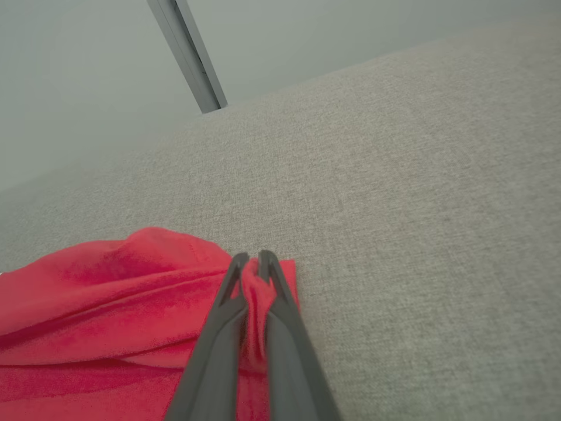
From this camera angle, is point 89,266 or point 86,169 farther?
point 86,169

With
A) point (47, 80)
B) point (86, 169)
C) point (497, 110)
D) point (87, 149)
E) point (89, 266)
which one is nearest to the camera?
point (89, 266)

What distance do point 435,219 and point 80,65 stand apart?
2.357 feet

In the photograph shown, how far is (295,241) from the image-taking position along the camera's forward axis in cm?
15.3

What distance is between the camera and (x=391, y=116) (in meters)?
0.218

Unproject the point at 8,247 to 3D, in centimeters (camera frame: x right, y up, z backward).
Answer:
(-24.3, -3.2, -22.6)

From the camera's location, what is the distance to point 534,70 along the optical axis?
22.0 centimetres

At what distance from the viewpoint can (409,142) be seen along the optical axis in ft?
0.629

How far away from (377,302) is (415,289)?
0.016m

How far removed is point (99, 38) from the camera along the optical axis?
1.790 ft

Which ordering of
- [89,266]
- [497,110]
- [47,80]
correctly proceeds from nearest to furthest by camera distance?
1. [89,266]
2. [497,110]
3. [47,80]

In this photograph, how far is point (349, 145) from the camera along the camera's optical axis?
0.667 ft

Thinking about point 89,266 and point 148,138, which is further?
point 148,138

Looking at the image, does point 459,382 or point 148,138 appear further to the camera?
point 148,138

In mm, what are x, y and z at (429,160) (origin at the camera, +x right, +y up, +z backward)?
(84, 28, -176)

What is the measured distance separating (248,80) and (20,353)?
60.9 centimetres

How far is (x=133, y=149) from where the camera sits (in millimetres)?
307

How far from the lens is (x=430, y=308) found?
0.386 feet

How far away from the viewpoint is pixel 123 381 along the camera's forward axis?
0.376ft

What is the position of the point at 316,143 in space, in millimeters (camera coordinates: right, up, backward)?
(25, 47, -214)

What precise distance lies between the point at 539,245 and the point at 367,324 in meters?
0.079

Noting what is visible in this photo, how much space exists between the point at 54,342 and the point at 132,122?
65.3 centimetres

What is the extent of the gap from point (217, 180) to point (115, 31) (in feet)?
1.758
